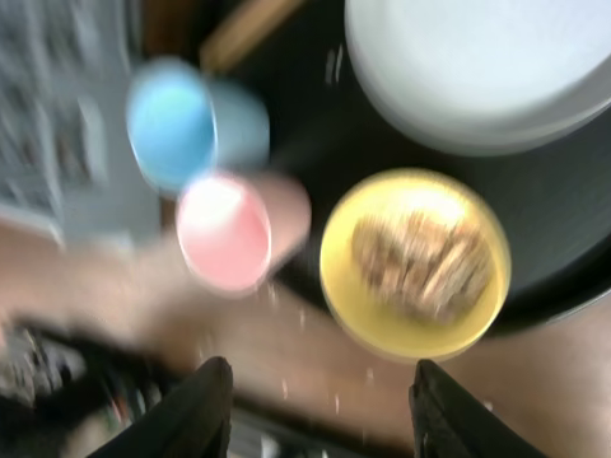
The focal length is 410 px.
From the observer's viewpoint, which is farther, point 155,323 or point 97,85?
point 155,323

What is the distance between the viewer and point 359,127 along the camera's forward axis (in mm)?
313

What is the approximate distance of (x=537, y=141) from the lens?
259 millimetres

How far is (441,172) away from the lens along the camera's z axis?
11.49 inches

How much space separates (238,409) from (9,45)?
459 millimetres

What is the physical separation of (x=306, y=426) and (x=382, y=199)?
0.249 metres

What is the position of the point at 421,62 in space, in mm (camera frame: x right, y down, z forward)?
(80, -114, 280)

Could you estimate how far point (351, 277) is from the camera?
30.5 cm

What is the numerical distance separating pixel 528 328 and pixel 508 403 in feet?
0.223

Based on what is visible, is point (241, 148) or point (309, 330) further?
point (309, 330)

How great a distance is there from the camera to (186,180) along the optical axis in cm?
30.5

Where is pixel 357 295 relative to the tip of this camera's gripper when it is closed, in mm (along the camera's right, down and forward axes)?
(35, 15, 209)

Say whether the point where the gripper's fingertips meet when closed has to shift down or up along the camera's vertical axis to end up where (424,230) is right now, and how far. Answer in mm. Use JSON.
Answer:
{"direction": "up", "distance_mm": 33}

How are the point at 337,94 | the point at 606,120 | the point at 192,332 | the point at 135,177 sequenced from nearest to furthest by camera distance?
the point at 606,120, the point at 337,94, the point at 135,177, the point at 192,332

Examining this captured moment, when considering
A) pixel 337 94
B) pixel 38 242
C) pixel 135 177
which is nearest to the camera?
pixel 337 94

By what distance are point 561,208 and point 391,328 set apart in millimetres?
139

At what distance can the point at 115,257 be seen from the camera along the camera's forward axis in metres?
0.474

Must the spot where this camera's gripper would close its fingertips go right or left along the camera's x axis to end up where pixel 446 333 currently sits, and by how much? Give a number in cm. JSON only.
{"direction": "right", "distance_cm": 9.2}

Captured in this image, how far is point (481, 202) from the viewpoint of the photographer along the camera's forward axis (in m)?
0.283

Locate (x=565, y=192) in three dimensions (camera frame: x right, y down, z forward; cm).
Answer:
(16.8, -2.3, 25.9)

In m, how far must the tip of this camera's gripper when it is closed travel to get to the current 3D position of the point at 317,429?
0.337

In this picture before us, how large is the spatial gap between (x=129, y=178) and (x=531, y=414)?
1.258ft

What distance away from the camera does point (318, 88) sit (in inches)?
12.62

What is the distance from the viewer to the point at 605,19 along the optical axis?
229 mm

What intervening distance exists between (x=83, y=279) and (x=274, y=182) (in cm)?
32.8

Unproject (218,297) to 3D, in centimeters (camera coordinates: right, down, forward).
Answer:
(-8.6, 6.8, 41.6)

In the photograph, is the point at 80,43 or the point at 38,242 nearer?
the point at 80,43
